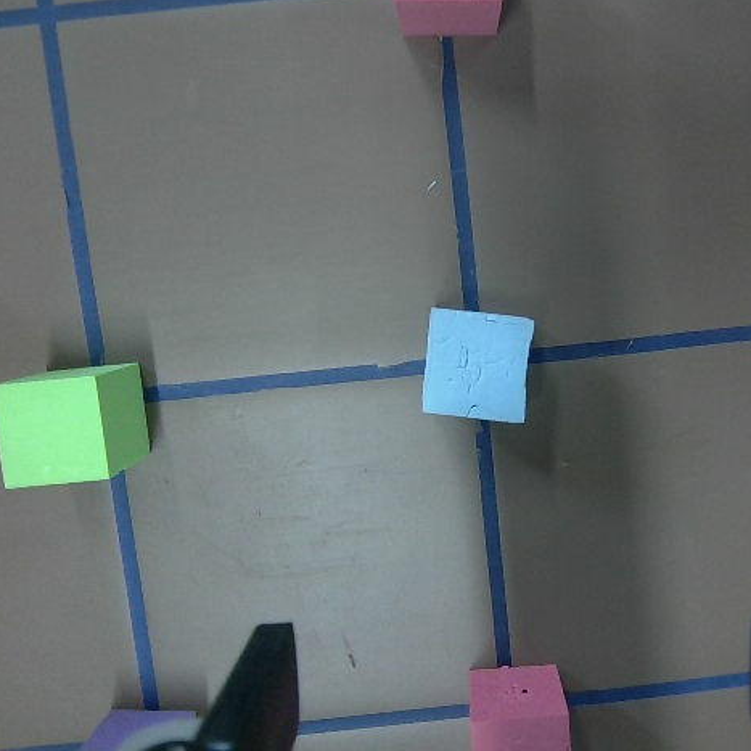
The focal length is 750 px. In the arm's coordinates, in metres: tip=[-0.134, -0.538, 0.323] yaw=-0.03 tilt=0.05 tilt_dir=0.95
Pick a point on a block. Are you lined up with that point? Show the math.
Block: at (68, 425)
Where the gripper would land: (469, 421)
Gap right in the picture: about -0.226 m
Gap up in the picture: about 0.012 m
Picture right, in the arm's axes = (cos(yaw), sin(yaw)) = (cos(-0.03), sin(-0.03)) = (1.000, -0.030)
Picture up, in the arm's axes = (-sin(yaw), cos(yaw)) = (0.030, 1.000)
Move = gap right * picture right + gap up * picture up = -0.226 * (1.000, -0.030) + 0.012 * (0.030, 1.000) = (-0.226, 0.019) m
Goal = tip + move = (-0.134, -0.538) + (-0.226, 0.019) = (-0.360, -0.519) m
Distance to move = sqrt((-0.226)^2 + 0.019^2) = 0.227 m
Lined up (within 0.02 m)? 0.227 >= 0.02, so no
